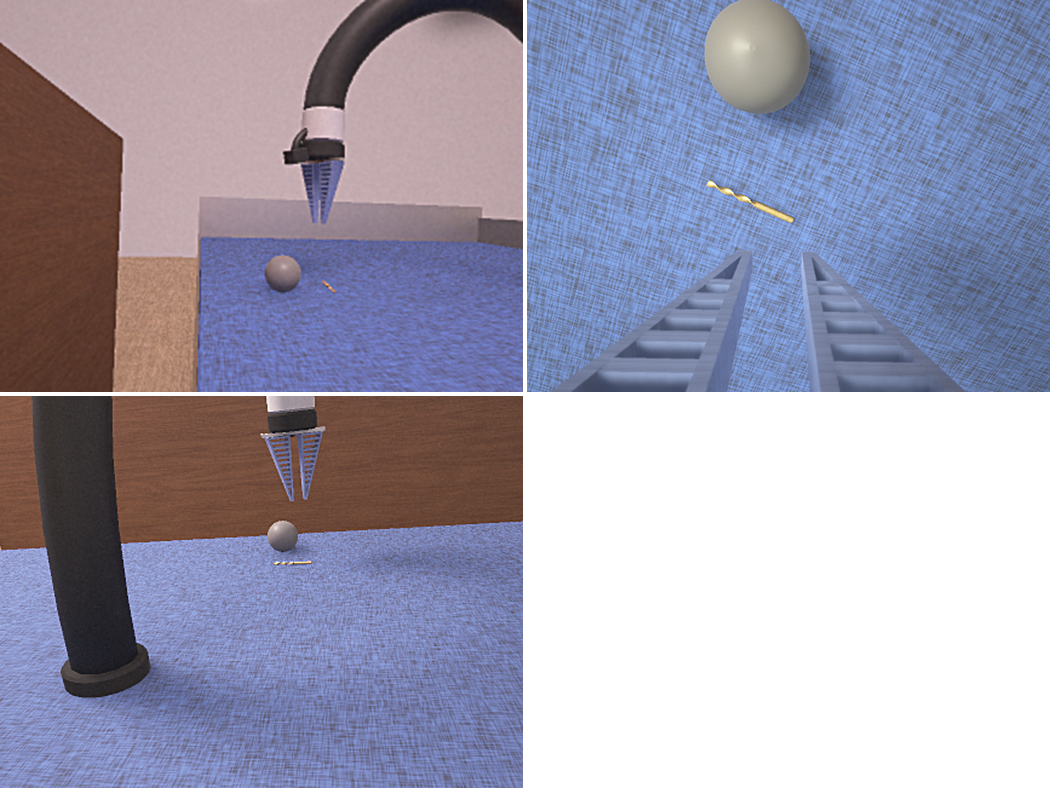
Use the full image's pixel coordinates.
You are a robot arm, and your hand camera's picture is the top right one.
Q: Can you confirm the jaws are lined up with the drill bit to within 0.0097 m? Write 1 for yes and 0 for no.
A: 0
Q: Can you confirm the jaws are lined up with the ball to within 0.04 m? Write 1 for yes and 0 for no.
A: 0
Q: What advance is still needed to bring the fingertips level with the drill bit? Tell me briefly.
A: Roughly 0.102 m ahead of the tips.
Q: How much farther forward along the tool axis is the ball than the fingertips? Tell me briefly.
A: 0.050 m ahead.
